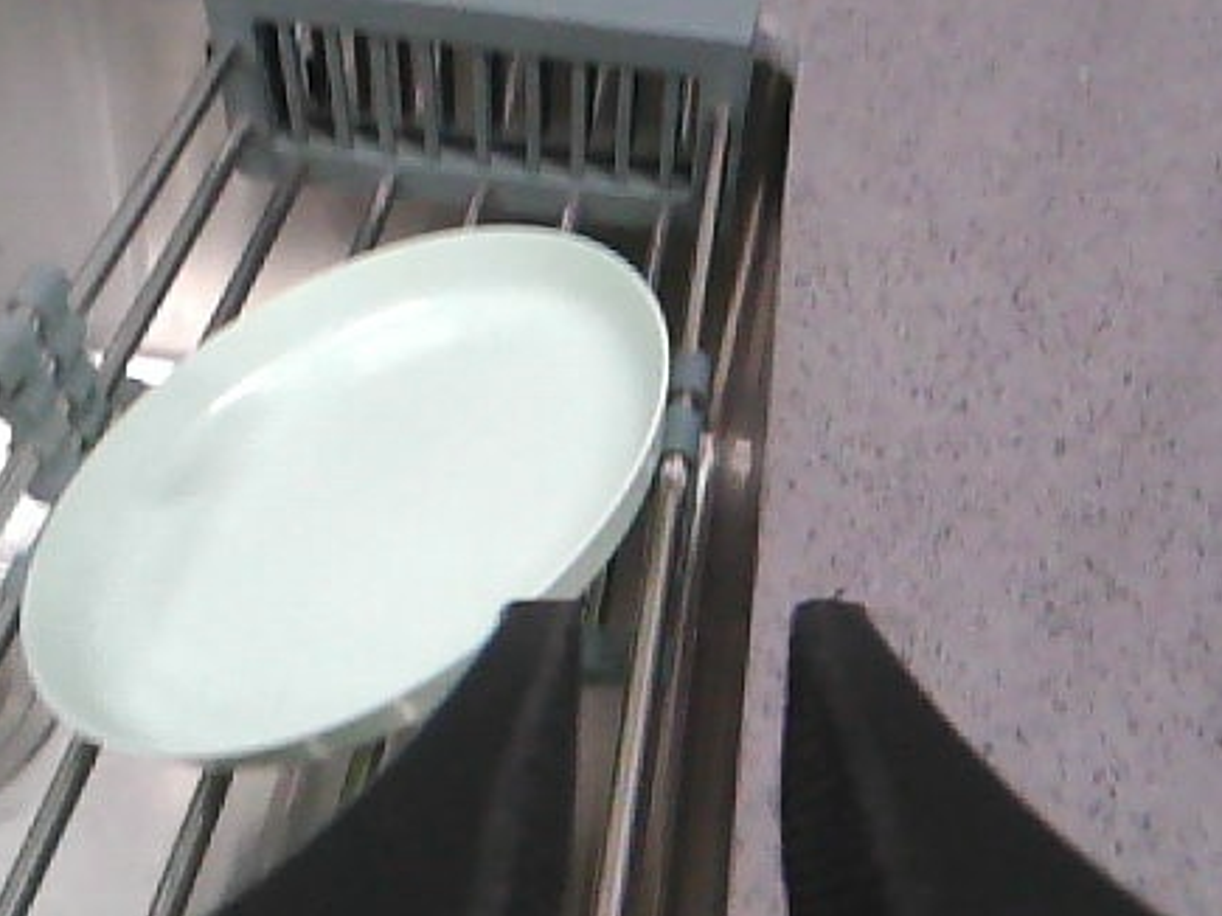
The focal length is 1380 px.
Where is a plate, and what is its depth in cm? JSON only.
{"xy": [414, 448], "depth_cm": 39.5}
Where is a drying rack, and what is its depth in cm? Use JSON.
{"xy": [476, 82], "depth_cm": 47.7}
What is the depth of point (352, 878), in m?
0.07
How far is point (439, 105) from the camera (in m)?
0.48
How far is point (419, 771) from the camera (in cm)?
8.6
